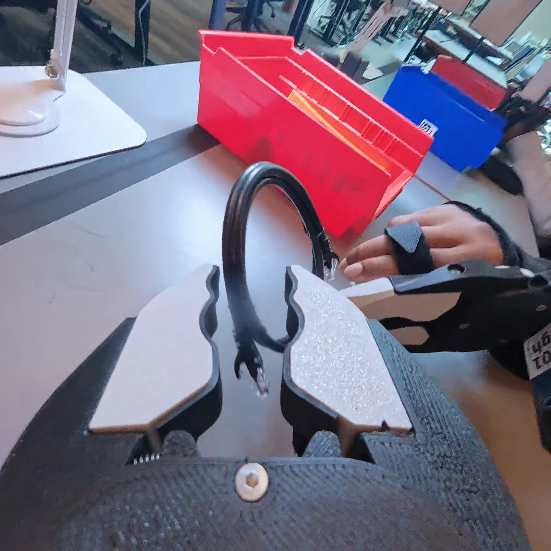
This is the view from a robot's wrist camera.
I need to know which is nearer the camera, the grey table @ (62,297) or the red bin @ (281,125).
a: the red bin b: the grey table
b
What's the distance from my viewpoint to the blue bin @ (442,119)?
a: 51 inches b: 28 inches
b
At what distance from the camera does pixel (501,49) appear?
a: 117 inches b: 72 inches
a
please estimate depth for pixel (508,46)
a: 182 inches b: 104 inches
a
